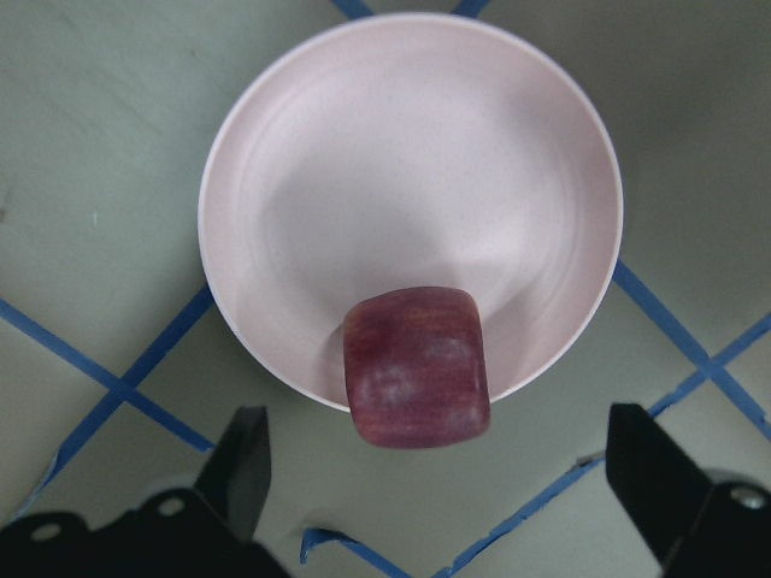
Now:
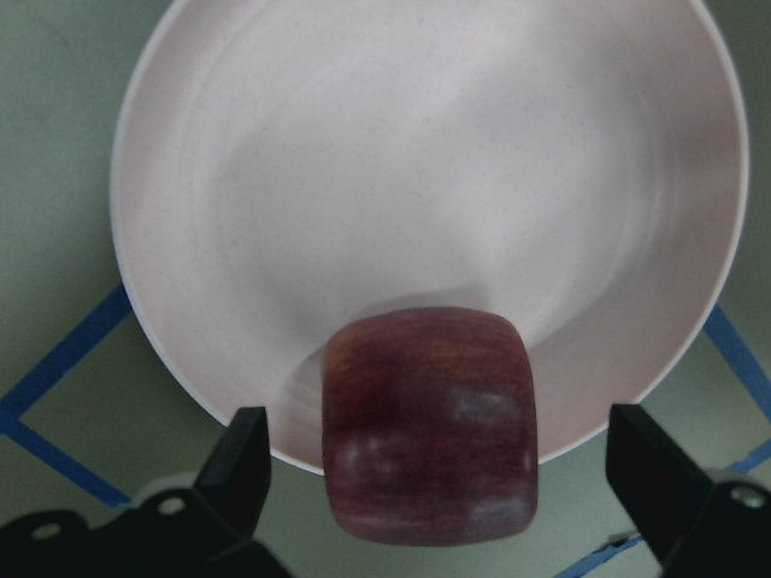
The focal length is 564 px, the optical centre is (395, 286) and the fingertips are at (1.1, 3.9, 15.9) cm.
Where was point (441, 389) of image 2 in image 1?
[417, 338]
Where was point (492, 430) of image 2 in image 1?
[451, 361]
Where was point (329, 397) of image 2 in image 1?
[347, 350]
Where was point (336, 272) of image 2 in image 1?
[349, 269]
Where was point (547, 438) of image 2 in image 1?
[510, 377]
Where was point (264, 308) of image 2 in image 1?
[301, 298]
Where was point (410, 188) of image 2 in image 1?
[394, 207]
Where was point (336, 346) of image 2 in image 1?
[350, 317]
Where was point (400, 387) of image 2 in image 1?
[391, 338]
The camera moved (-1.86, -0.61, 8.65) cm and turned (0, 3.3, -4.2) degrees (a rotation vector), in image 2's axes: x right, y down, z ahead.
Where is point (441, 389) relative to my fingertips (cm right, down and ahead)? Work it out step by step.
In image 1: (417, 338)
Lens distortion: small
Without the rotation = (417, 338) rotated by (0, -3.3, 4.2) degrees = (381, 338)
Disparity in x = 381 - 441 = -60 px
Pixels from centre = 381 - 395 = -14 px
Depth = (focal length × move right - pixels from centre × move ahead) / disparity = (564 × (-1.86) - (-14) × 8.65) / (-60) = (-1049.04 - (-121.1)) / (-60) = -927.94 / (-60) = 15.5 cm
Right of the camera = (x - centre x) × depth / focal length = (441 - 395) × 15.5 / 564 = 1.3 cm
Down from the camera = (y - centre y) × depth / focal length = (389 - 286) × 15.5 / 564 = 2.8 cm
Offset = (right, down, depth) - fingertips = (1.3, 2.8, 15.5) - (1.1, 3.9, 15.9) = (0.2, -1.1, -0.4) cm
Between the fingers? maybe
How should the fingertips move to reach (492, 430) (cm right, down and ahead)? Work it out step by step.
In image 1: (451, 361)
Lens distortion: small
Without the rotation = (451, 361) rotated by (0, -3.3, 4.2) degrees = (413, 363)
Disparity in x = 413 - 492 = -79 px
Pixels from centre = 413 - 395 = 18 px
Depth = (focal length × move right - pixels from centre × move ahead) / disparity = (564 × (-1.86) - 18 × 8.65) / (-79) = (-1049.04 - 155.7) / (-79) = -1204.74 / (-79) = 15.2 cm
Right of the camera = (x - centre x) × depth / focal length = (492 - 395) × 15.2 / 564 = 2.6 cm
Down from the camera = (y - centre y) × depth / focal length = (430 - 286) × 15.2 / 564 = 3.9 cm
Offset = (right, down, depth) - fingertips = (2.6, 3.9, 15.2) - (1.1, 3.9, 15.9) = (1.5, 0.0, -0.7) cm
Between the fingers? yes
